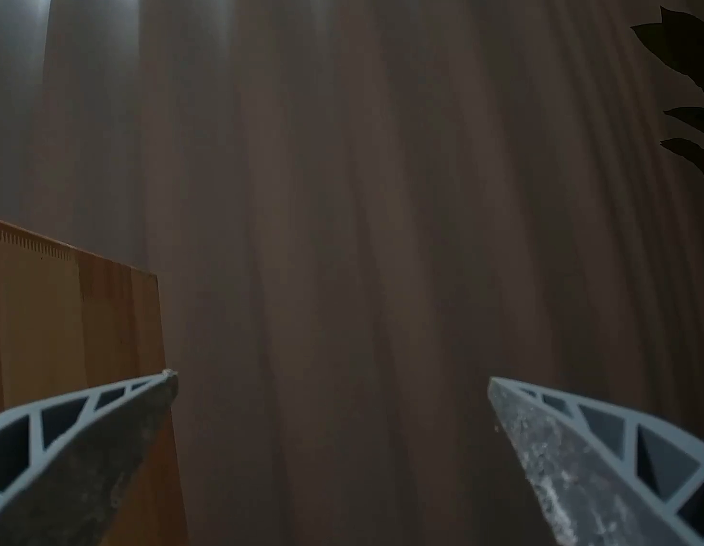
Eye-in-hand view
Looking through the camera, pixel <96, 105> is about 0.946 meters away.
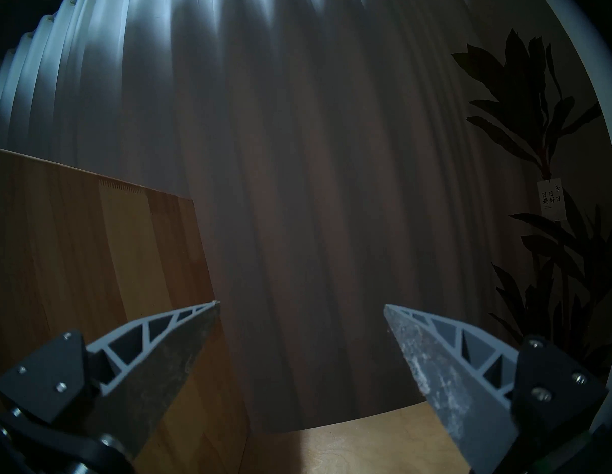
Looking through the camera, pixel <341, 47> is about 0.854 meters away.
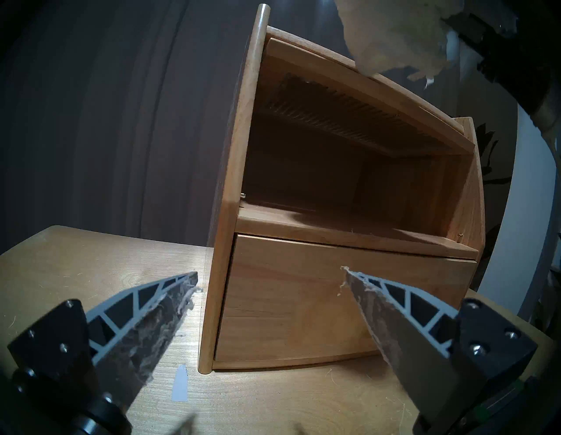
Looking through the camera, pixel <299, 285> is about 0.197 meters away.
